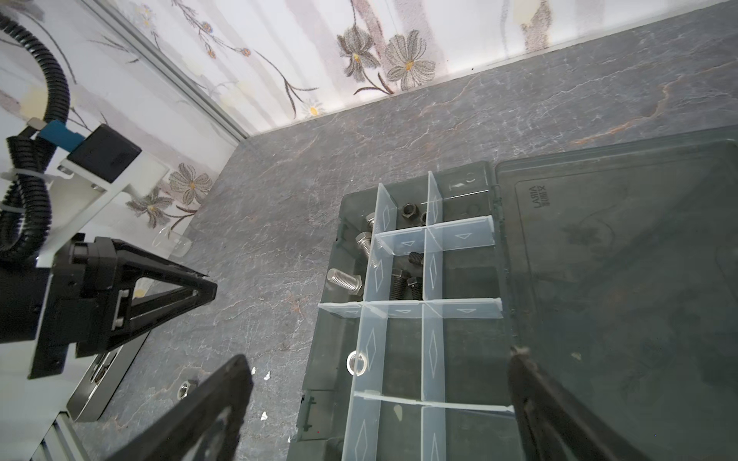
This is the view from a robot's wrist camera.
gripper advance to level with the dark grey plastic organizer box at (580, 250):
5.8 inches.
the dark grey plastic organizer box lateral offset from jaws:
7.5 inches right.
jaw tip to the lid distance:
10.8 inches.
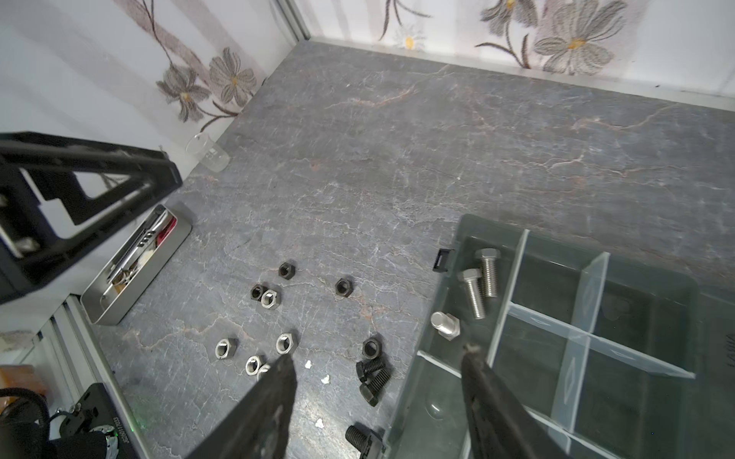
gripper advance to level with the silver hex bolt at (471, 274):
6.6 inches.
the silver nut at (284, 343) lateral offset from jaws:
4.6 inches left.
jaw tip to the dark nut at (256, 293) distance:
13.1 inches.
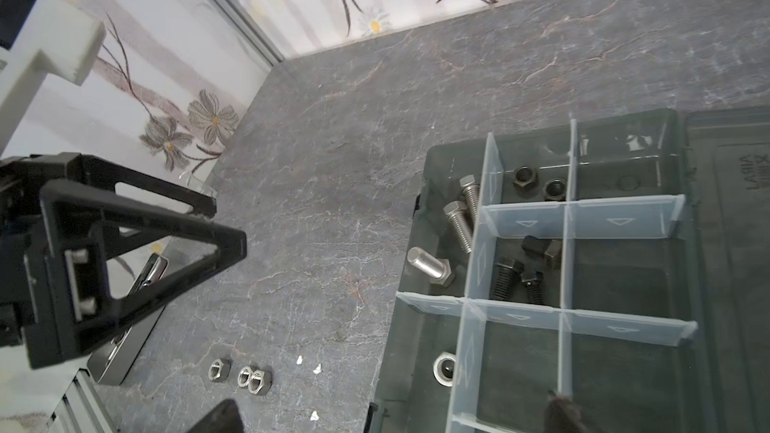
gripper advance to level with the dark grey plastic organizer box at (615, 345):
4.3 inches.
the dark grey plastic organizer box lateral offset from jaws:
6.2 inches right.
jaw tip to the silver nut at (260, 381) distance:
12.5 inches.
